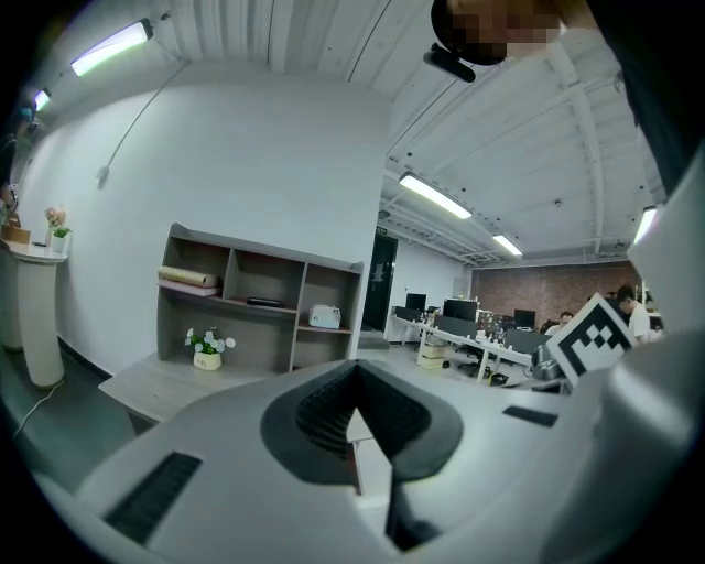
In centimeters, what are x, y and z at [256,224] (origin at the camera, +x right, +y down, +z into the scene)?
(-43.9, -26.0, 66.6)

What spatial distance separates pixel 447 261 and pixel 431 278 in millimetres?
860

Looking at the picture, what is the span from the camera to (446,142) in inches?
51.79

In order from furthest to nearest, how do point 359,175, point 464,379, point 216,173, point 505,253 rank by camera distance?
point 505,253 → point 464,379 → point 359,175 → point 216,173

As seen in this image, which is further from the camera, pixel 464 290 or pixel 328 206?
pixel 464 290

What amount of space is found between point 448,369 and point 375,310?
6.861 ft

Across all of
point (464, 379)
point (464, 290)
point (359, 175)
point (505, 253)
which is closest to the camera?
point (359, 175)

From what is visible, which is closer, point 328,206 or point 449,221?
point 328,206

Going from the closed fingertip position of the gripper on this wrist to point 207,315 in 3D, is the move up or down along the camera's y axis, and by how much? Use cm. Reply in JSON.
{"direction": "down", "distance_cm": 10.1}

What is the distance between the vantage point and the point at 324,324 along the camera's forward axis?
2.291ft

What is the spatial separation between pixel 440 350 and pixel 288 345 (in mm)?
2876

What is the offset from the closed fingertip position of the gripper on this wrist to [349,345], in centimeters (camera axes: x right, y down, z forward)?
(-2.4, 23.7, 61.3)

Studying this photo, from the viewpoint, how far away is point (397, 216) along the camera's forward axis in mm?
3162

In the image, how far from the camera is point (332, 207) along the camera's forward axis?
798 millimetres

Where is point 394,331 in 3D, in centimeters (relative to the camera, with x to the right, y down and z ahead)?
(99.4, 118.5, 380.2)

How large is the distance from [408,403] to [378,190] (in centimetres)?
104.1

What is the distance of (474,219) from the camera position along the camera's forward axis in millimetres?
2442

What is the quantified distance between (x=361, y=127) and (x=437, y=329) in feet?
9.022

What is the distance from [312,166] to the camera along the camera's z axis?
29.69 inches

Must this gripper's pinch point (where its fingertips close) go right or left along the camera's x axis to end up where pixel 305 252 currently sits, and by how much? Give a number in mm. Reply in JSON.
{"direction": "left", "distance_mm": 230}

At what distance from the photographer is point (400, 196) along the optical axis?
231.0cm

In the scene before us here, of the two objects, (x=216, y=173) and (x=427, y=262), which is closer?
(x=216, y=173)

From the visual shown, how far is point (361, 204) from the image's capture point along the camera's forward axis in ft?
2.826

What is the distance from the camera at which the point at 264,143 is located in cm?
65.7

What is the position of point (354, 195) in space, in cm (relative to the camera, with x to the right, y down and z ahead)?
(0.5, -47.0, 84.4)

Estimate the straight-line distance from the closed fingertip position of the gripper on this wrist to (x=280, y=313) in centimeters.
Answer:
70.4

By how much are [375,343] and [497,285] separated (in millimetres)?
4035
